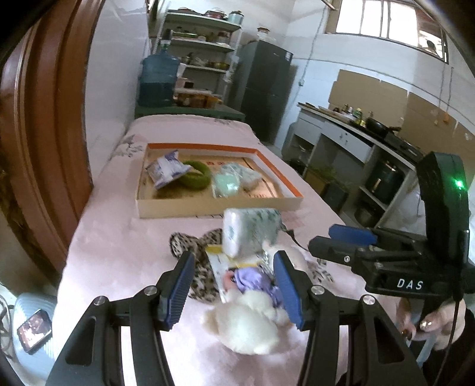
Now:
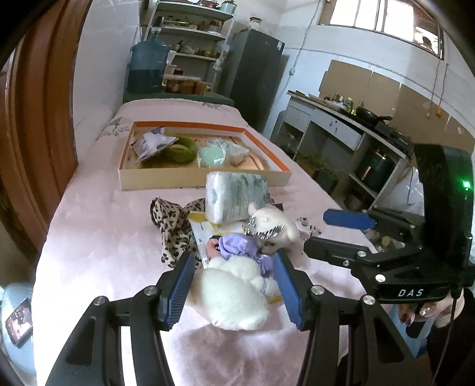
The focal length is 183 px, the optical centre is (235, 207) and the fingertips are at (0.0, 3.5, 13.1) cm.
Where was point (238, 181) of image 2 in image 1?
[253, 218]
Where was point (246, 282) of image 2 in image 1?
[260, 314]
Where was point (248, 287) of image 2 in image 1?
[262, 318]
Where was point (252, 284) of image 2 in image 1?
[265, 315]
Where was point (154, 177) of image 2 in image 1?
[171, 206]
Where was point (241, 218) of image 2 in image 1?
[255, 251]
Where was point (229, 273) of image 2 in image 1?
[245, 305]
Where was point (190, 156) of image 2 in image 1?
[204, 182]
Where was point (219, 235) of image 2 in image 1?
[234, 267]
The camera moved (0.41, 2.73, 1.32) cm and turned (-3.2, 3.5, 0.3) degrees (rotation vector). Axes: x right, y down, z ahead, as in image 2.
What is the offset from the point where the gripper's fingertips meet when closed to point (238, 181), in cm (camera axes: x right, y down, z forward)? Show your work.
Match in image 1: (253, 218)
Lens distortion: small
Without the rotation = (253, 218) rotated by (3.2, -3.5, -0.3) degrees = (242, 208)
Parallax in y = 208 - 181 = 27 px
Pixels from centre = 208 - 207 = 1 px
Depth = (focal length · move down - pixels from centre · move ahead) / parallax = (183 · 2.73 - 1 · 1.32) / 27 = (499.59 - 1.32) / 27 = 498.27 / 27 = 18.5 cm
Right of the camera = (x - centre x) · depth / focal length = (238 - 235) · 18.5 / 183 = 0.3 cm
Down from the camera = (y - centre y) · depth / focal length = (181 - 207) · 18.5 / 183 = -2.6 cm
Offset = (right, down, depth) - fingertips = (0.3, -2.6, 18.5) - (0.0, 3.5, 13.1) = (0.3, -6.1, 5.4) cm
Between the fingers? no
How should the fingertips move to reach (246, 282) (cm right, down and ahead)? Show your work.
Match in image 1: (260, 314)
Lens distortion: too large to triangulate
Estimated depth ≈ 11.6 cm
Right of the camera ≈ 0.8 cm
Down from the camera ≈ 5.1 cm
Offset = (right, down, depth) - fingertips = (0.8, 5.1, 11.6) - (0.0, 3.5, 13.1) = (0.8, 1.6, -1.5) cm
Between the fingers? maybe
